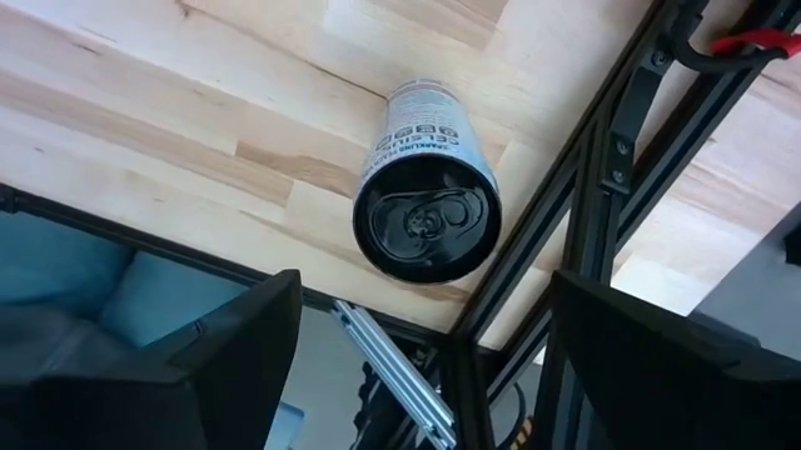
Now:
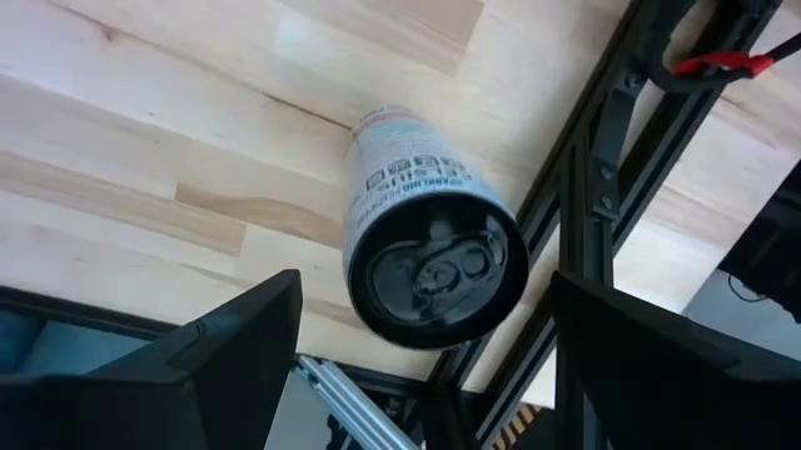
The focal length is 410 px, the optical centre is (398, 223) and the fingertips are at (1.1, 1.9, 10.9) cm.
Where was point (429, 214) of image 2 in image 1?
[417, 171]
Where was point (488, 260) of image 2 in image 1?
[468, 213]
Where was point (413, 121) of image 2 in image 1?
[438, 93]
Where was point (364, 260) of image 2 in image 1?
[365, 206]
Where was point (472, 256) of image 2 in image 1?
[454, 209]
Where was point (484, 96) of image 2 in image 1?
[513, 71]
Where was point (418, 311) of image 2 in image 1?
[410, 250]
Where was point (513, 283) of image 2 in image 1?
[490, 233]
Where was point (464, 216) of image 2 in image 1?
[448, 175]
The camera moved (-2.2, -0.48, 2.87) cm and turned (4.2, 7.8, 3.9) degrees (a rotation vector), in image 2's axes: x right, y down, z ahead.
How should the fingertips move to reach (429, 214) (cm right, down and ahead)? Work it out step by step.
Same point in image 1: (417, 171)
Lens distortion: small
Corrected for the turn = (417, 171) rotated by (-4.2, -7.8, -3.9) degrees = (359, 202)
Shift in x = 359 − 429 = -70 px
Pixels from centre = 359 − 398 = -39 px
Depth = (focal length × move right − pixels from centre × move ahead) ÷ shift = (410 × (-2.2) − (-39) × 2.87) ÷ (-70) = (-902 − (-111.93)) ÷ (-70) = -790.07 ÷ (-70) = 11.3 cm
Right of the camera = (x − centre x) × depth ÷ focal length = (429 − 398) × 11.3 ÷ 410 = 0.9 cm
Down from the camera = (y − centre y) × depth ÷ focal length = (214 − 223) × 11.3 ÷ 410 = -0.2 cm
From the fingertips = (right, down, depth) − fingertips = (0.9, -0.2, 11.3) − (1.1, 1.9, 10.9) = (-0.2, -2.1, 0.4) cm
Is that point where the fingertips would close? no
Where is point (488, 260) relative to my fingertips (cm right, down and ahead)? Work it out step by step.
Same point in image 1: (468, 213)
Lens distortion: small
Corrected for the turn = (468, 213) rotated by (-4.2, -7.8, -3.9) degrees = (412, 240)
Shift in x = 412 − 488 = -76 px
Pixels from centre = 412 − 398 = 14 px
Depth = (focal length × move right − pixels from centre × move ahead) ÷ shift = (410 × (-2.2) − 14 × 2.87) ÷ (-76) = (-902 − 40.18) ÷ (-76) = -942.18 ÷ (-76) = 12.4 cm
Right of the camera = (x − centre x) × depth ÷ focal length = (488 − 398) × 12.4 ÷ 410 = 2.7 cm
Down from the camera = (y − centre y) × depth ÷ focal length = (260 − 223) × 12.4 ÷ 410 = 1.1 cm
From the fingertips = (right, down, depth) − fingertips = (2.7, 1.1, 12.4) − (1.1, 1.9, 10.9) = (1.6, -0.8, 1.5) cm
Is that point where the fingertips would close? no
